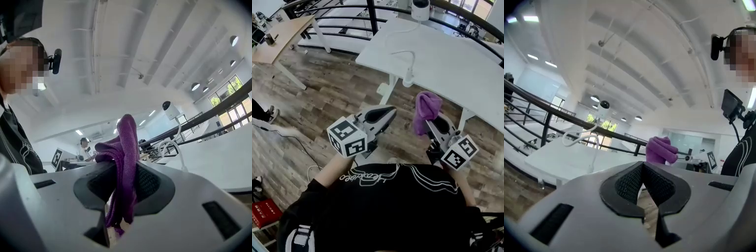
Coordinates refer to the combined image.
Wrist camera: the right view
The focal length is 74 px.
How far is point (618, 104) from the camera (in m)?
7.133
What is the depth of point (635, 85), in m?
4.518
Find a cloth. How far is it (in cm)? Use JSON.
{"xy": [660, 149], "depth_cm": 16.6}
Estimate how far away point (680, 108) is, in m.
4.851
